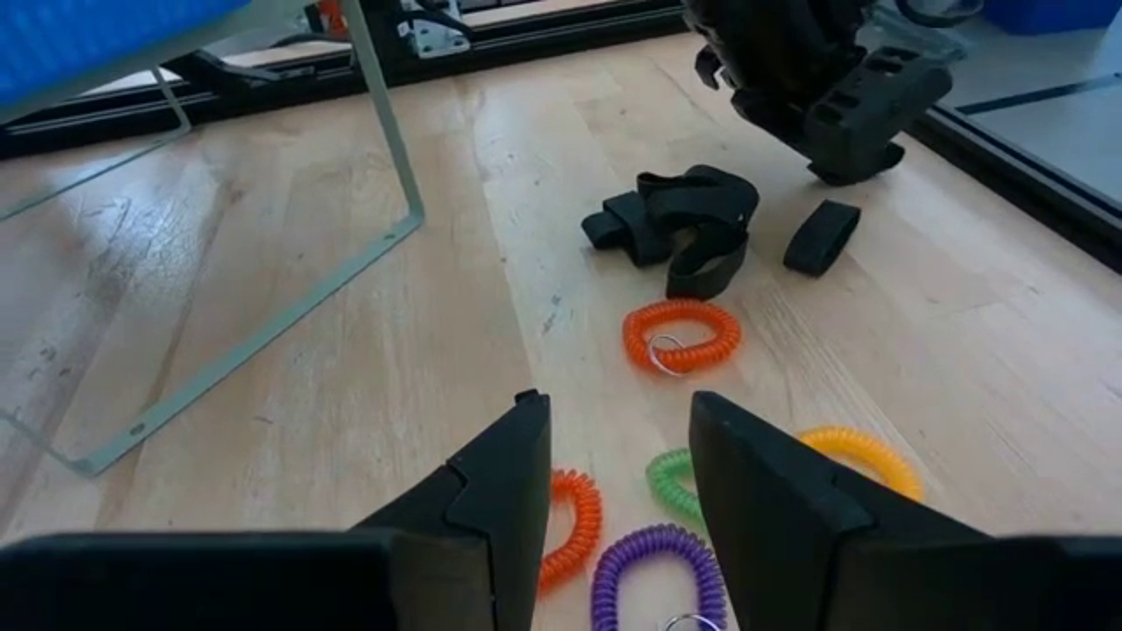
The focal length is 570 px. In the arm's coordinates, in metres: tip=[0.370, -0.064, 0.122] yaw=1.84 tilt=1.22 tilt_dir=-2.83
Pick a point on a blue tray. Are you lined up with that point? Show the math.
Blue tray: at (63, 35)
Where the gripper would land if lowered straight down: below the image
Gap right in the image ≈ -0.170 m
Gap up in the image ≈ 0.127 m
Image right, in the arm's axes = (cos(yaw), sin(yaw)) = (cos(1.84), sin(1.84)) = (-0.266, 0.964)
Image up, in the arm's axes = (-sin(yaw), cos(yaw)) = (-0.964, -0.266)
Move = gap right · image right + gap up · image up = -0.170 · (-0.266, 0.964) + 0.127 · (-0.964, -0.266) = (-0.077, -0.198) m
New position = tip + move = (0.370, -0.064) + (-0.077, -0.198) = (0.293, -0.262) m
Length of the move = √((-0.077)² + (-0.198)²) = 0.212 m
Lined up (within 0.02 m)? 0.212 ≥ 0.02, so no
